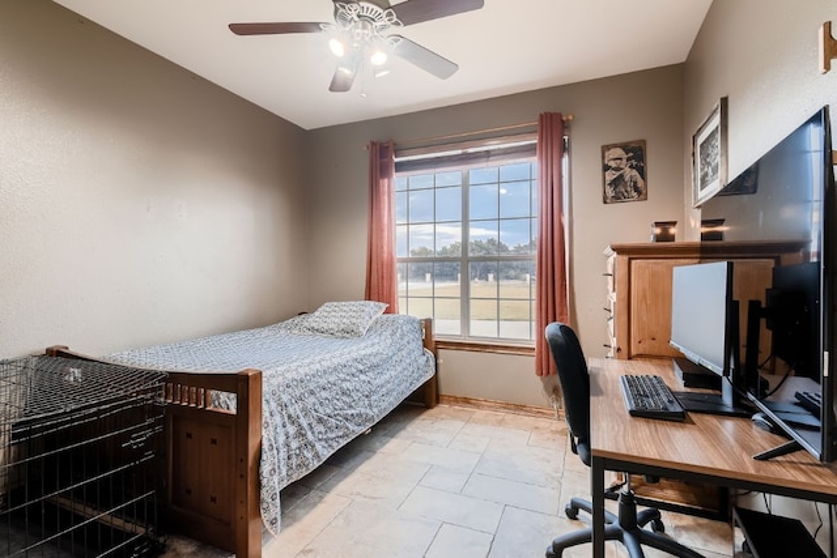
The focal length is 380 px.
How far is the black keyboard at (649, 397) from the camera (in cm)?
134.5
